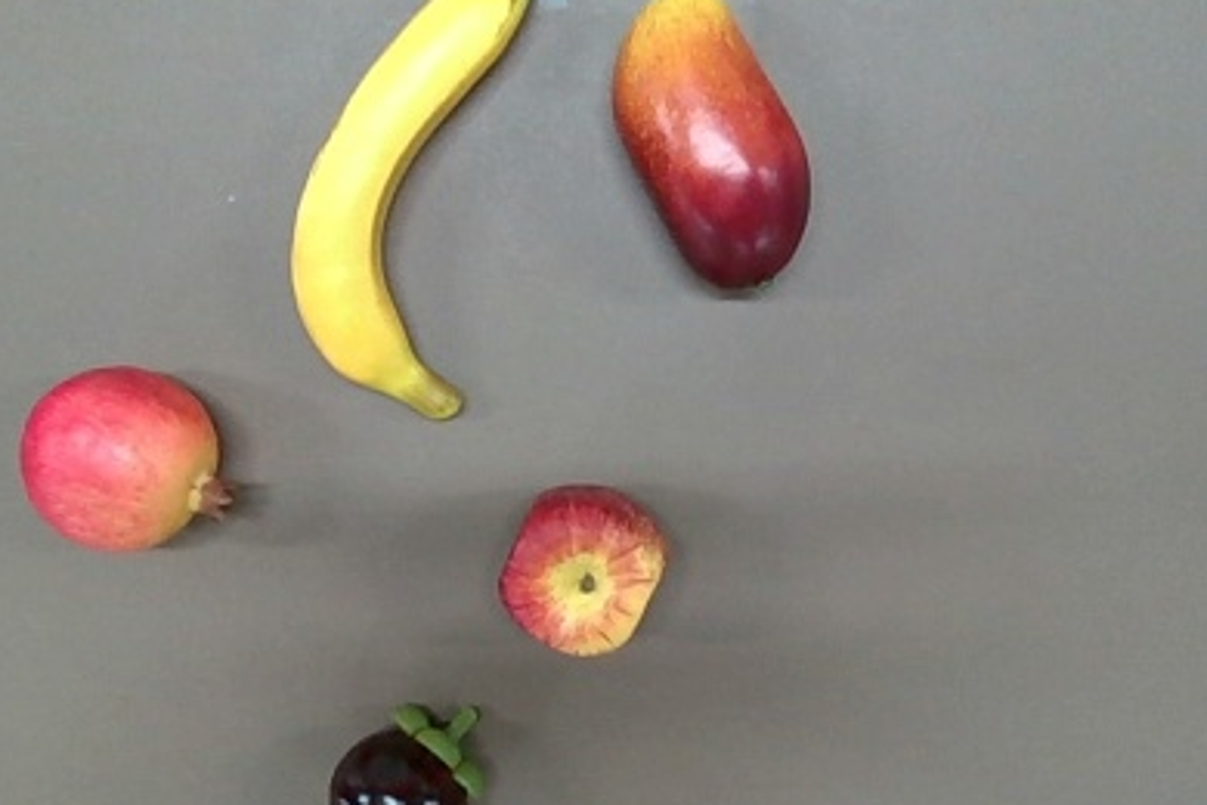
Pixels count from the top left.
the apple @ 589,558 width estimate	2.3 in
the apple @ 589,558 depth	19.1 in
